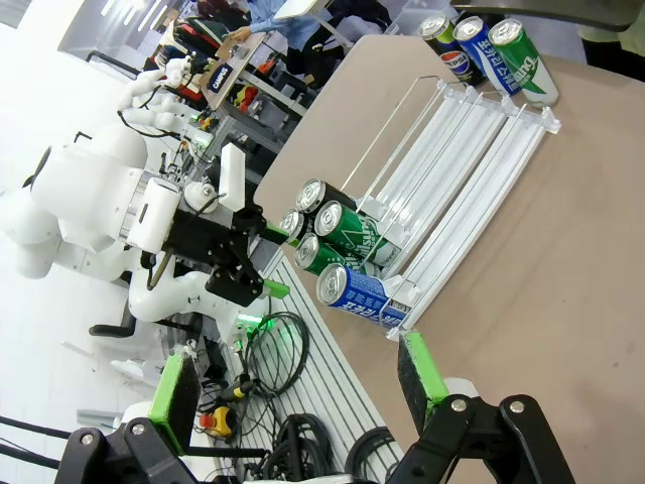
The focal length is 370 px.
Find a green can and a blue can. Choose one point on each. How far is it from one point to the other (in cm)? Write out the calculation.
Green can: at (350, 231), depth: about 48.3 cm
Blue can: at (471, 32), depth: about 41.4 cm
Difference across the image: about 32.5 cm
Depth difference = 48.3 - 41.4 = 6.9 cm
Total distance = sqrt(difference across the image^2 + depth difference^2) = sqrt(32.5^2 + 6.9^2) = 33.2 cm
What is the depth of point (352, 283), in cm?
42.3
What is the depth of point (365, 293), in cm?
43.4
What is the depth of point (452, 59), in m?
0.503
